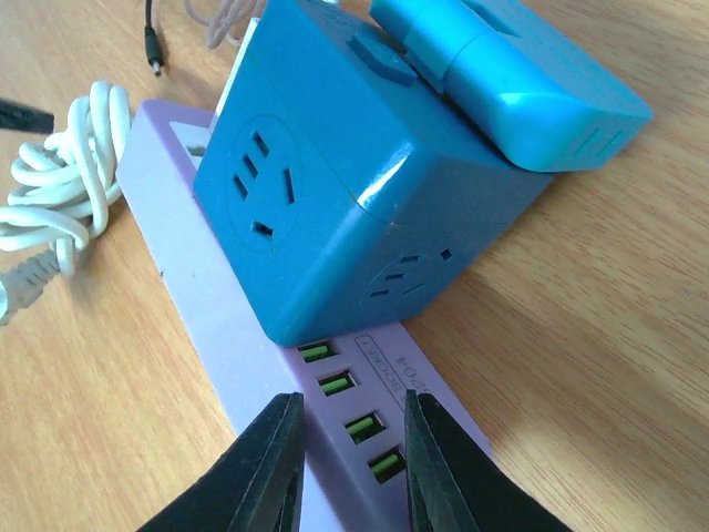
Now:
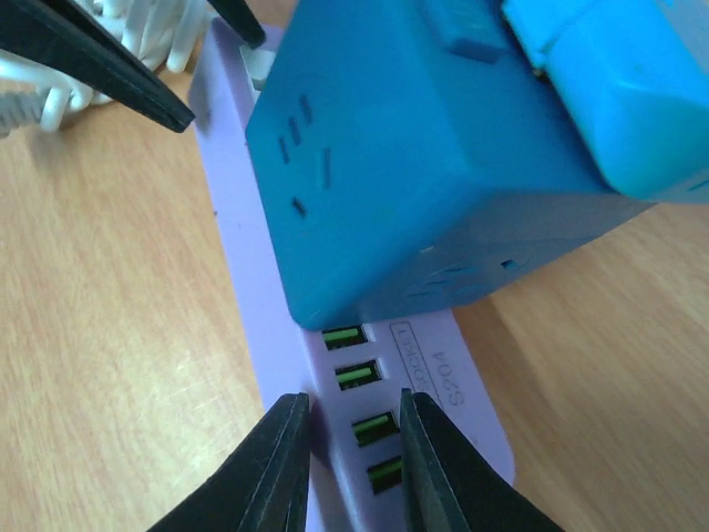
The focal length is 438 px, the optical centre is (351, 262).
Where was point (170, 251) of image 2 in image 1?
[156, 349]
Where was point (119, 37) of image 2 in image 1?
[76, 177]
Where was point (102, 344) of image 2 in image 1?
[129, 439]
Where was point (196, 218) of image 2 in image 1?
[168, 316]
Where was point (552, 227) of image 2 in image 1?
moved
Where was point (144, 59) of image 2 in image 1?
[101, 188]
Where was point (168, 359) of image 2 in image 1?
[174, 444]
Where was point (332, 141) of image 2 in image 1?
moved
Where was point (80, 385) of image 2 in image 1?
[122, 476]
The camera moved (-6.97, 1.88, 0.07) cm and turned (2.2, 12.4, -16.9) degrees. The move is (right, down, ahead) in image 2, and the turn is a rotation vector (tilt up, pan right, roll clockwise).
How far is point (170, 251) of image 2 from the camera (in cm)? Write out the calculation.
Match in image 1: (156, 349)
Lens distortion: small
Corrected for the turn = (156, 349) rotated by (-2.2, -12.4, 16.9) degrees = (4, 295)
Shift in x = 4 - 170 = -166 px
Pixels from centre = 4 - 351 = -347 px
Depth = (focal length · move right - pixels from centre · move ahead) / shift = (438 · (-6.97) - (-347) · 0.07) / (-166) = (-3052.86 - (-24.29)) / (-166) = -3028.57 / (-166) = 18.2 cm
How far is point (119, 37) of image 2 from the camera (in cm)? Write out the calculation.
Match in image 1: (76, 177)
Lens distortion: small
Corrected for the turn = (76, 177) rotated by (-2.2, -12.4, 16.9) degrees = (-30, 77)
Shift in x = -30 - 119 = -149 px
Pixels from centre = -30 - 351 = -381 px
Depth = (focal length · move right - pixels from centre · move ahead) / shift = (438 · (-6.97) - (-381) · 0.07) / (-149) = (-3052.86 - (-26.67)) / (-149) = -3026.19 / (-149) = 20.3 cm
